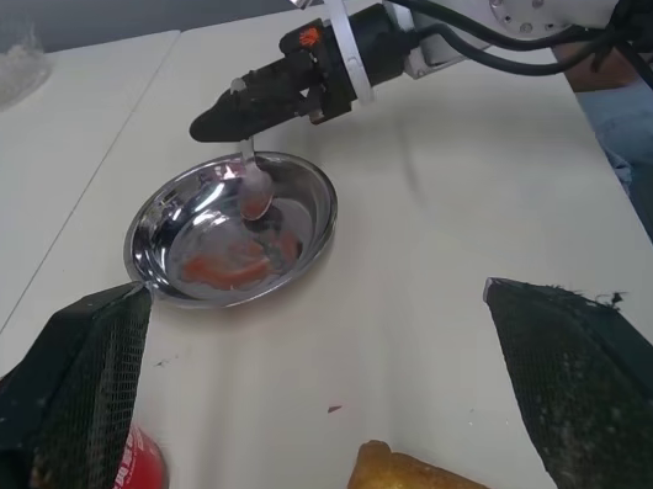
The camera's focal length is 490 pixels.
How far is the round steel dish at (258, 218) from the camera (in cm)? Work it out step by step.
Real span ≈ 13.5 cm
Opposite edges: (129, 271), (332, 189)
Span in the image = √((332 - 129)² + (271 - 189)²) = 219 px
Distance from the camera = focal length · real span / span in the image = 490 · 13.5 / 219 = 30.2 cm
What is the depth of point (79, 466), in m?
0.065
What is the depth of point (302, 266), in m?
0.272
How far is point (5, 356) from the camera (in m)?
0.307
